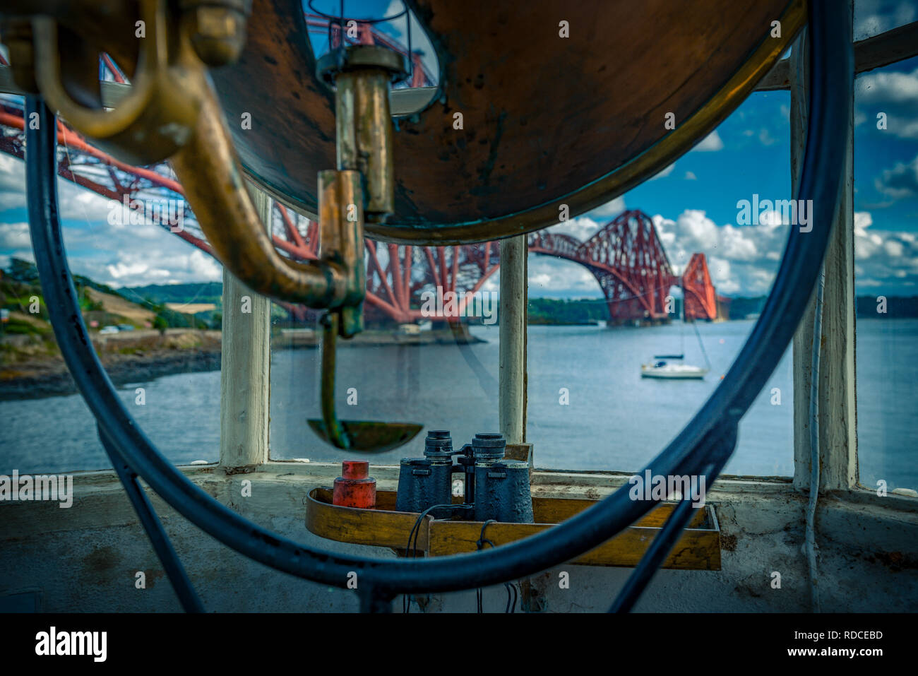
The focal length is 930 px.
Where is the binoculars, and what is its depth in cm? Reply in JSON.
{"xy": [480, 479], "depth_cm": 140.4}
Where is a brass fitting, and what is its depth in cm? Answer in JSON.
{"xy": [366, 116], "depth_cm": 72.0}
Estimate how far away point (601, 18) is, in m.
0.726
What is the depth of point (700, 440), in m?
0.726
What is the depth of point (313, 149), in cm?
82.9
